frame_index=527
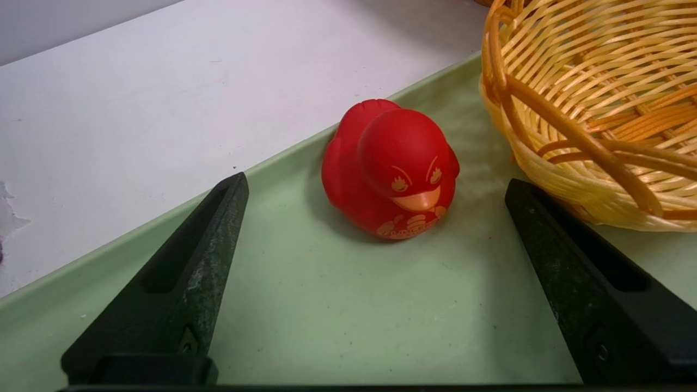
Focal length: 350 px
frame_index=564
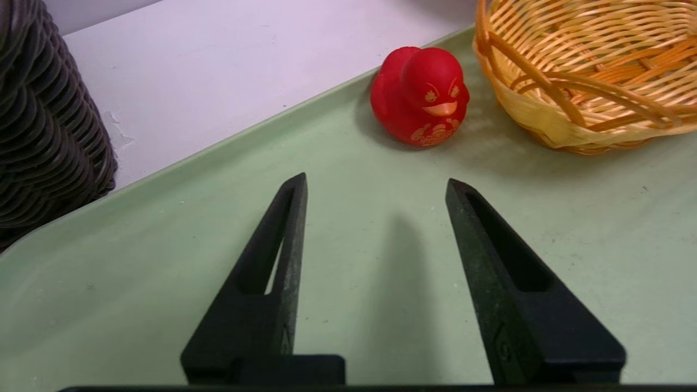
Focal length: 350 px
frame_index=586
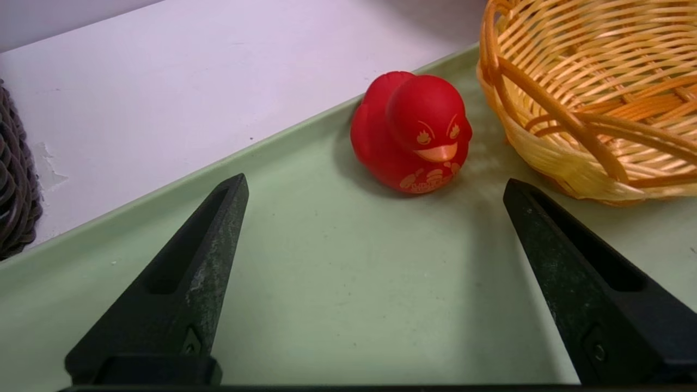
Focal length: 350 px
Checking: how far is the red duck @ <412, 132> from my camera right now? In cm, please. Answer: In camera coordinates, the red duck @ <412, 132> has a depth of 11.0 cm.
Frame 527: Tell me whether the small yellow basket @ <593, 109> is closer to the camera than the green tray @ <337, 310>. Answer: nope
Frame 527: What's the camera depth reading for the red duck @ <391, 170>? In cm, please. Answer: The red duck @ <391, 170> lies at roughly 10.4 cm from the camera.
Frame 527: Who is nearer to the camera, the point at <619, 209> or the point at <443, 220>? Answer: Comparing how far the point at <619, 209> and the point at <443, 220> are from the camera, the nearer is the point at <619, 209>.
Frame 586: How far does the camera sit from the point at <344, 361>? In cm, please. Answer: Relative to the camera, the point at <344, 361> sits at a depth of 10.9 cm.
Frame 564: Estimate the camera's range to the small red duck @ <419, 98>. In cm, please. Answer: In camera coordinates, the small red duck @ <419, 98> has a depth of 14.3 cm.
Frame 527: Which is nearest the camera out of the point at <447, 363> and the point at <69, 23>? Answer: Comparing the point at <447, 363> and the point at <69, 23>, the smaller distance from the camera belongs to the point at <447, 363>.
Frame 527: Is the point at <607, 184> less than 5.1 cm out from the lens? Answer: nope
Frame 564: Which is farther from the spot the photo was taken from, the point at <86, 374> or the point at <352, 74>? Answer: Ranking the point at <86, 374> and the point at <352, 74> by depth, the farther comes out as the point at <352, 74>.
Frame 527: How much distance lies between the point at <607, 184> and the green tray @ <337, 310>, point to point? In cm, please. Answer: As the crow flies, the point at <607, 184> to the green tray @ <337, 310> is 8.3 cm.
